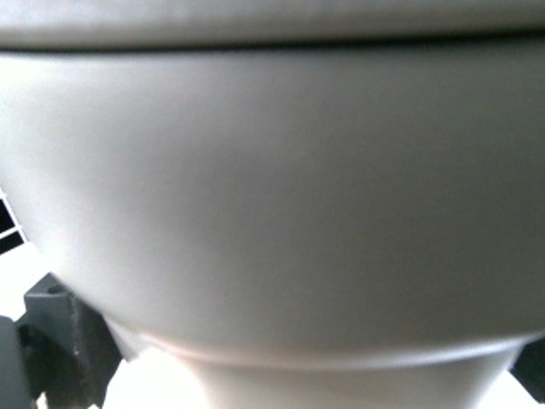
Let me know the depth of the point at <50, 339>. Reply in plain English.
Close to 0.081m.

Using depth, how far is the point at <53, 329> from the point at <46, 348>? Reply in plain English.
Around 0.005m, point to point.

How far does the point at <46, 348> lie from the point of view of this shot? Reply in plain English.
I'd estimate 0.082m.

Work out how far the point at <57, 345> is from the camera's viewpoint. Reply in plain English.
I'd estimate 0.081m.

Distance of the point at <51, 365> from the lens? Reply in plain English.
0.083m, roughly.

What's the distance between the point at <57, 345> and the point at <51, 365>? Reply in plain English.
Looks like 0.006m.

